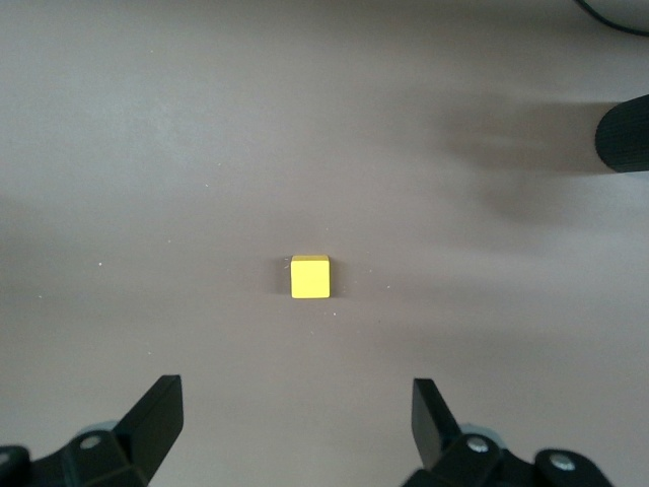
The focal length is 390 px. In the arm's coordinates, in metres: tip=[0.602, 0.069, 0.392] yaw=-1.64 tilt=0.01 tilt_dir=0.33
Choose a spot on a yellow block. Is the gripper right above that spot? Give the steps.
Yellow block: at (309, 269)
Going straight down, the gripper lands at: (317, 263)
Offset right in the image ≈ -0.011 m
Offset up in the image ≈ -0.007 m
Image right, in the arm's axes = (cos(yaw), sin(yaw)) = (cos(-1.64), sin(-1.64)) = (-0.069, -0.998)
Image up, in the arm's axes = (-sin(yaw), cos(yaw)) = (0.998, -0.069)
Move = offset right · image right + offset up · image up = -0.011 · (-0.069, -0.998) + (-0.007) · (0.998, -0.069) = (-0.006, 0.011) m
New position = tip + move = (0.602, 0.069) + (-0.006, 0.011) = (0.596, 0.080) m
Length of the move = √((-0.006)² + 0.011²) = 0.013 m
Lined up (within 0.02 m)? 0.013 < 0.02, so yes
